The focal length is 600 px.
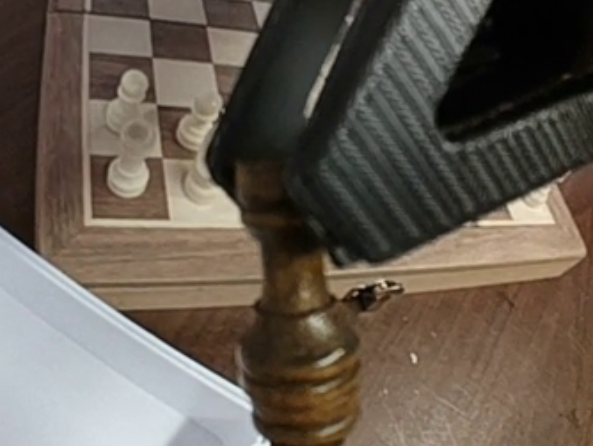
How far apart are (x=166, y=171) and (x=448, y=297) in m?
0.153

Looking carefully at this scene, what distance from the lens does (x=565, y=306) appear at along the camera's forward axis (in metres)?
0.325

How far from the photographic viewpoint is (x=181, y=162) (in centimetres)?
24.7

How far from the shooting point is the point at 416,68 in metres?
0.058

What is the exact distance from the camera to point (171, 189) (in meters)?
0.238

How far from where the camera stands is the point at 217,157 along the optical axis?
8.5 centimetres

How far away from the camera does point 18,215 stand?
23.1 cm

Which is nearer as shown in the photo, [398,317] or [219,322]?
[219,322]

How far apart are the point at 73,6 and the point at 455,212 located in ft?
0.869

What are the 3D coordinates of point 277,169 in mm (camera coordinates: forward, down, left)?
(71, -6, 2)

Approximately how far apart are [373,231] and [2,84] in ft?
0.850

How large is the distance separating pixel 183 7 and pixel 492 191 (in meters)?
0.272

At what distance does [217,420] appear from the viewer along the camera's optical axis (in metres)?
0.202

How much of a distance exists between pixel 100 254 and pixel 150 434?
0.068 metres

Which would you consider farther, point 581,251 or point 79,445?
point 581,251

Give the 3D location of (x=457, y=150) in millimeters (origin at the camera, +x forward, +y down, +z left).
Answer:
(62, -8, -17)

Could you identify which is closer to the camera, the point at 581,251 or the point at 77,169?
the point at 77,169

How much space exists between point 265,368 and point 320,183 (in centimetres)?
3.0

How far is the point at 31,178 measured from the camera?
0.242 meters

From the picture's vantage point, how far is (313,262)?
75 mm

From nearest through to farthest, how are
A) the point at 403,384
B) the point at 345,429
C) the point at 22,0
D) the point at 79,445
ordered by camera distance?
1. the point at 345,429
2. the point at 79,445
3. the point at 403,384
4. the point at 22,0

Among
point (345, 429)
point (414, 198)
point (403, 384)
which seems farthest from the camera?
point (403, 384)

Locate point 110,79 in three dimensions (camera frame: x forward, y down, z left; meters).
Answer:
(0.255, -0.064, 0.084)
